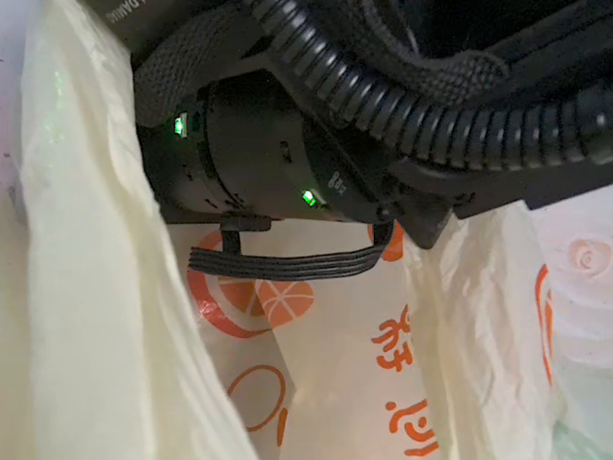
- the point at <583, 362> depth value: 35.0 centimeters
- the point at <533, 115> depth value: 11.1 centimeters
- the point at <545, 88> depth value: 11.3 centimeters
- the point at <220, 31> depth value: 12.8 centimeters
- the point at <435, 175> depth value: 12.6 centimeters
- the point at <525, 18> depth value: 11.7 centimeters
